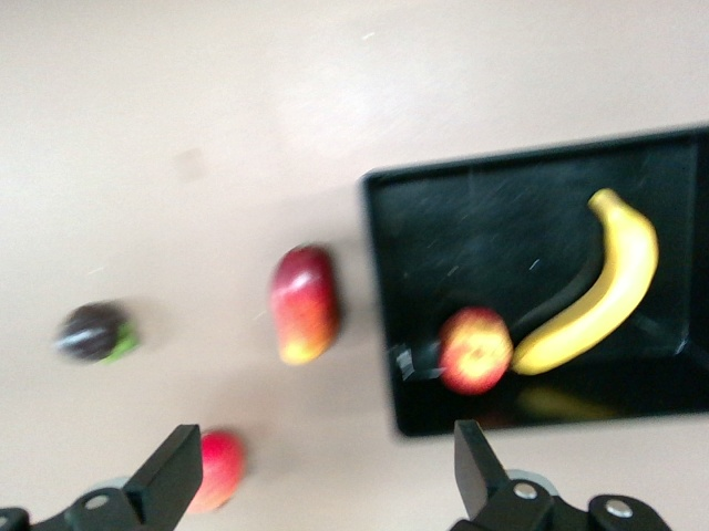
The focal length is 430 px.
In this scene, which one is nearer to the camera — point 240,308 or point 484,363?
point 484,363

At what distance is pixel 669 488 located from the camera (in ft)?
1.60

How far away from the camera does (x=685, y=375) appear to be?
41.0 centimetres

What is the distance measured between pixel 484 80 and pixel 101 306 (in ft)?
1.47

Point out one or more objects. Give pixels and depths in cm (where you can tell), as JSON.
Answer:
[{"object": "box", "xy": [382, 278]}, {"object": "banana", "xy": [606, 294], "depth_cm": 40.2}, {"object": "round red fruit", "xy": [218, 470], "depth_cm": 46.1}, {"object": "apple", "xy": [476, 351], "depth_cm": 40.3}, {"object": "dark purple fruit", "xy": [96, 332], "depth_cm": 43.7}]

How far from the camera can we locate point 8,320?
1.617ft

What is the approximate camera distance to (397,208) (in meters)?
0.42

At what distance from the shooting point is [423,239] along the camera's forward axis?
43.2cm

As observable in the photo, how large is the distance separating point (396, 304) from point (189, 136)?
268mm

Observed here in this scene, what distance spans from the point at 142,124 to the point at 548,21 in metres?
0.39

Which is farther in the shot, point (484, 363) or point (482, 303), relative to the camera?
point (482, 303)

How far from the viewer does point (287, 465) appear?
517 millimetres

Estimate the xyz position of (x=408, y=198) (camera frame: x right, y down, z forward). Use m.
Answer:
(0.049, -0.071, 0.422)

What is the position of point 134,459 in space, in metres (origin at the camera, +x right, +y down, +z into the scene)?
(-0.280, 0.238, 0.533)

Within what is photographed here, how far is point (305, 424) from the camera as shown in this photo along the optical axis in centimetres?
50.0

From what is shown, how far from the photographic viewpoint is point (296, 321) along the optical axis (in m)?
0.41

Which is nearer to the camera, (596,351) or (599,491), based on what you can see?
(596,351)

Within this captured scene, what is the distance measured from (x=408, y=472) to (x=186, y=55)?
1.665ft
